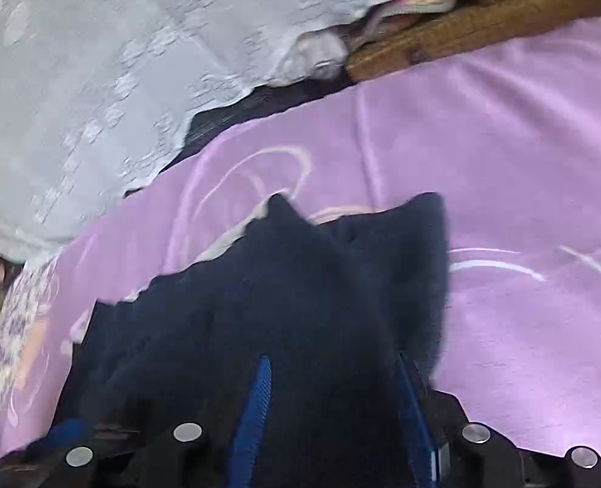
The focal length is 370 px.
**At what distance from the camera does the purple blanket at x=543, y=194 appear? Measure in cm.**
16 cm.

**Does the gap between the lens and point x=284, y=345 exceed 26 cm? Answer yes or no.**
No.

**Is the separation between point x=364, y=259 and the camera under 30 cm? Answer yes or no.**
Yes.

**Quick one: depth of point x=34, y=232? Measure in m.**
0.79 m.

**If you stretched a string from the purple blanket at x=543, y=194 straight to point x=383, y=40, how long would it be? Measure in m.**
0.35 m.

